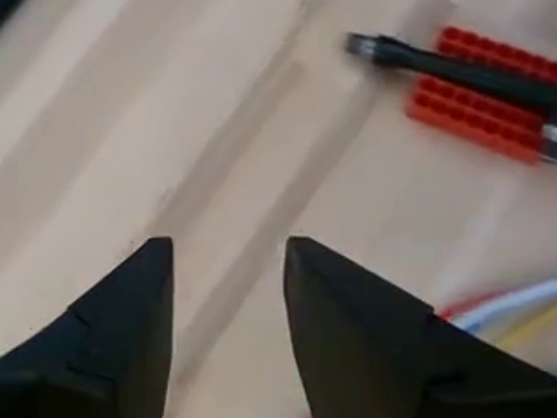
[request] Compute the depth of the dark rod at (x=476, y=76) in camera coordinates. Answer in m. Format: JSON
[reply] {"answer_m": 0.277}
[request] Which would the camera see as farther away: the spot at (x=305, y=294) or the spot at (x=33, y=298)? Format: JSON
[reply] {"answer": "spot at (x=33, y=298)"}
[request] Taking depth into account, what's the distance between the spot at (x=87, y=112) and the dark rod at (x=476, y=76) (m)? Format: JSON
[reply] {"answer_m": 0.189}
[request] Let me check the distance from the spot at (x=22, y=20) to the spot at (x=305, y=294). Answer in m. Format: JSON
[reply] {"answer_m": 0.287}
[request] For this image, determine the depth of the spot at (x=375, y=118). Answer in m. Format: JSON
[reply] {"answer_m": 0.295}
